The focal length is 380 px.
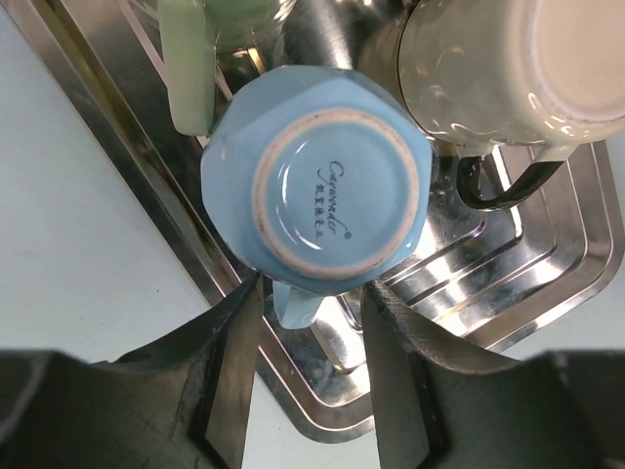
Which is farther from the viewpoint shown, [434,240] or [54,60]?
[434,240]

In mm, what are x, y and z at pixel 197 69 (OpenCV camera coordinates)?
(-42, -60, 135)

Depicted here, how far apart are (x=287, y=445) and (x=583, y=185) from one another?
0.267 metres

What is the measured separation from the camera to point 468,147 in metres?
0.211

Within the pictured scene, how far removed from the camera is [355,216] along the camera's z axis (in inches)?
4.32

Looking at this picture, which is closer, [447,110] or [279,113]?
[279,113]

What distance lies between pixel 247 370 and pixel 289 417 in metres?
0.150

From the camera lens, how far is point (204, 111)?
0.505 feet

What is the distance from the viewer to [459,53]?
15.3 centimetres

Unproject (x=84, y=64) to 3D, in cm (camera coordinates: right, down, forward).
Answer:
(-10.8, -8.0, 17.6)

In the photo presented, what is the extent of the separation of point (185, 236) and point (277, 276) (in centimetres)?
11.0

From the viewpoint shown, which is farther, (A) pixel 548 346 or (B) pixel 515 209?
(A) pixel 548 346

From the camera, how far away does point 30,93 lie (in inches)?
7.00

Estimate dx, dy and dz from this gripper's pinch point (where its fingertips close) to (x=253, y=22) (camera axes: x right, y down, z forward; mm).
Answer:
(-23, -103, 2)

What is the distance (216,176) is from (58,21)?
0.135 meters

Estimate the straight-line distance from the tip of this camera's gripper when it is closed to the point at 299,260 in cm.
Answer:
4.2

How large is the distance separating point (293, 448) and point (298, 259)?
21.1 cm

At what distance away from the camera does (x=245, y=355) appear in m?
0.114

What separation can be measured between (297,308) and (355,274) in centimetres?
5.1

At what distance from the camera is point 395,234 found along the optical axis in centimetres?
11.2

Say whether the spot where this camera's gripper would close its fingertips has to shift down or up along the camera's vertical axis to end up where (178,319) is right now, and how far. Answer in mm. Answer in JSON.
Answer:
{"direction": "down", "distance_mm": 31}

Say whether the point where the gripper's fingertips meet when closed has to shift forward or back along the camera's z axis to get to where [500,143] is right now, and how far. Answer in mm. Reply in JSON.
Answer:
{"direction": "forward", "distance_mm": 28}

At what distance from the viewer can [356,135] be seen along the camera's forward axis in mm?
102

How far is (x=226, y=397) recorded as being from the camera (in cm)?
9.0

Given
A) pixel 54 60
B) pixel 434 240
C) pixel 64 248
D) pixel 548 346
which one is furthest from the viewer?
pixel 548 346

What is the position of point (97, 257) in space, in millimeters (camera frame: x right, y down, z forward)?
(-118, 11, 204)

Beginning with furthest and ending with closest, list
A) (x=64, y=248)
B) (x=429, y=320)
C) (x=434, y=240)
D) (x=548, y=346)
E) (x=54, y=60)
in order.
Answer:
(x=548, y=346), (x=434, y=240), (x=64, y=248), (x=54, y=60), (x=429, y=320)
